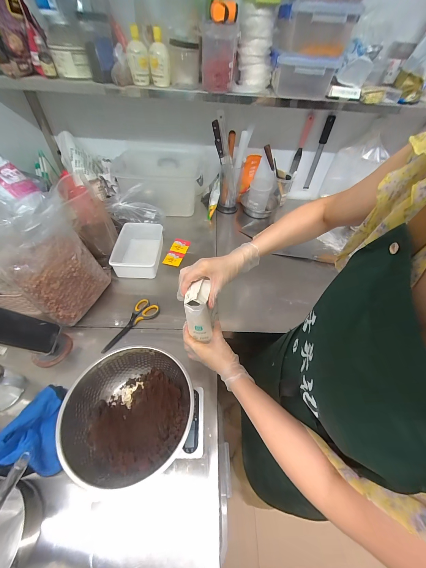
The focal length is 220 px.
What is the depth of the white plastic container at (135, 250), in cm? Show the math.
Edge pixels: (135, 222), (135, 278)
True size across the view ≈ 20.0 cm
Size in the image = 278 - 222 = 56 px
Distance = focal length × true size / size in the image = 220 × 20.0 / 56 = 78.6 cm
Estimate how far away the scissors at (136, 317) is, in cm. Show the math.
Edge pixels: (101, 351), (159, 309)
True size across the view ≈ 21.1 cm
Size in the image = √((159 - 101)² + (351 - 309)²) = 72 px
Distance = focal length × true size / size in the image = 220 × 21.1 / 72 = 64.5 cm
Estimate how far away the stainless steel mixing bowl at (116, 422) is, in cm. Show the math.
Edge pixels: (125, 347), (124, 491)
True size across the view ≈ 29.0 cm
Size in the image = √((125 - 124)² + (491 - 347)²) = 144 px
Distance = focal length × true size / size in the image = 220 × 29.0 / 144 = 44.3 cm
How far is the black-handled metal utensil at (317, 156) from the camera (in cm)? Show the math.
Edge pixels: (333, 113), (305, 189)
True size across the view ≈ 37.0 cm
Size in the image = √((333 - 305)² + (189 - 113)²) = 81 px
Distance = focal length × true size / size in the image = 220 × 37.0 / 81 = 100.5 cm
